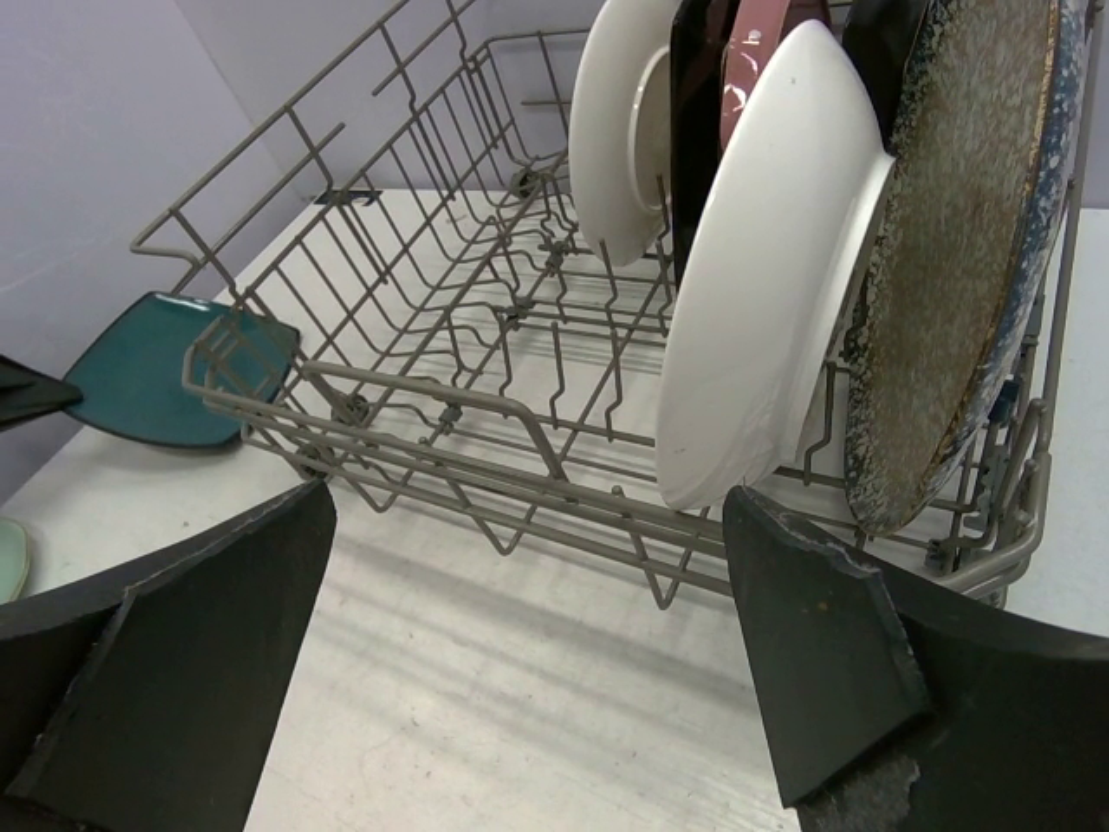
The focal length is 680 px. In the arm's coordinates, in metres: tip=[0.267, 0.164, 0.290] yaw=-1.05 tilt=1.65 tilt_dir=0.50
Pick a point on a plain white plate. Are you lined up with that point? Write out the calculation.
Plain white plate: pixel (799, 189)
Spot straight below the gripper: (698, 821)
Offset right in the image ≈ 0.079 m
Offset up in the image ≈ 0.086 m
Image right, in the arm's axes = (cos(yaw), sin(yaw)) = (cos(-1.05), sin(-1.05)) = (0.498, -0.867)
Image up, in the arm's axes = (-sin(yaw), cos(yaw)) = (0.867, 0.498)
Move = offset right * image right + offset up * image up = 0.079 * (0.498, -0.867) + 0.086 * (0.867, 0.498) = (0.114, -0.026) m
Goal = tip + move = (0.267, 0.164) + (0.114, -0.026) = (0.381, 0.138) m
Distance to move = sqrt(0.114^2 + (-0.026)^2) = 0.117 m
Lined up (within 0.02 m)? 0.117 >= 0.02, so no
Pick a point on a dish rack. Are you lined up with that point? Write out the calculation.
Dish rack: pixel (475, 371)
Spot straight below the gripper: (698, 821)
Offset right in the image ≈ -0.135 m
Offset up in the image ≈ 0.339 m
Image right, in the arm's axes = (cos(yaw), sin(yaw)) = (cos(-1.05), sin(-1.05)) = (0.498, -0.867)
Image up, in the arm's axes = (-sin(yaw), cos(yaw)) = (0.867, 0.498)
Move = offset right * image right + offset up * image up = -0.135 * (0.498, -0.867) + 0.339 * (0.867, 0.498) = (0.227, 0.286) m
Goal = tip + move = (0.267, 0.164) + (0.227, 0.286) = (0.494, 0.450) m
Distance to move = sqrt(0.227^2 + 0.286^2) = 0.365 m
Lined up (within 0.02 m)? 0.365 >= 0.02, so no
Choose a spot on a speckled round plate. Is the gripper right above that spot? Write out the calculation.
Speckled round plate: pixel (983, 130)
Spot straight below the gripper: (698, 821)
Offset right in the image ≈ 0.176 m
Offset up in the image ≈ 0.191 m
Image right, in the arm's axes = (cos(yaw), sin(yaw)) = (cos(-1.05), sin(-1.05)) = (0.498, -0.867)
Image up, in the arm's axes = (-sin(yaw), cos(yaw)) = (0.867, 0.498)
Move = offset right * image right + offset up * image up = 0.176 * (0.498, -0.867) + 0.191 * (0.867, 0.498) = (0.253, -0.057) m
Goal = tip + move = (0.267, 0.164) + (0.253, -0.057) = (0.520, 0.107) m
Distance to move = sqrt(0.253^2 + (-0.057)^2) = 0.259 m
Lined up (within 0.02 m)? 0.259 >= 0.02, so no
